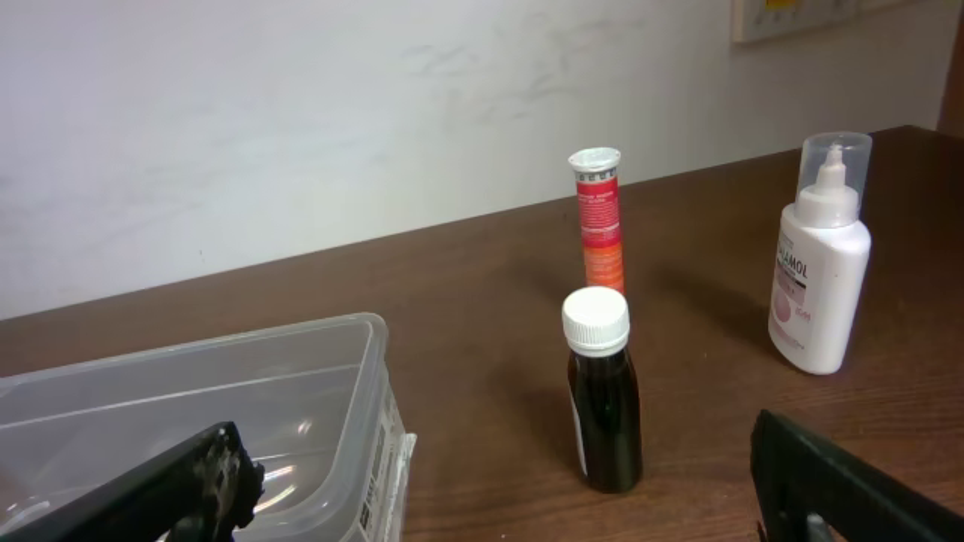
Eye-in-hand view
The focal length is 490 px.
**Question:** Relative distance to fingertips: is the white bottle or the white cap located at (594, 306) closer?
**Answer:** My pick is the white cap.

